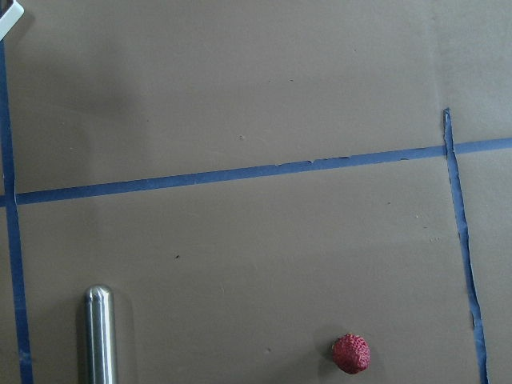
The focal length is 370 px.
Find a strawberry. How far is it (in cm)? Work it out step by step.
Location: (351, 353)
Edges: (331, 354), (370, 354)
Span in the image = 370 - 331 = 39 px
Actual span ~ 3.2 cm
Distance = focal length * actual span / span in the image = 370 * 3.2 / 39 = 30.4 cm
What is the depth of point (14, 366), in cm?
31.0
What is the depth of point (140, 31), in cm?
33.8
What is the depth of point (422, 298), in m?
0.339
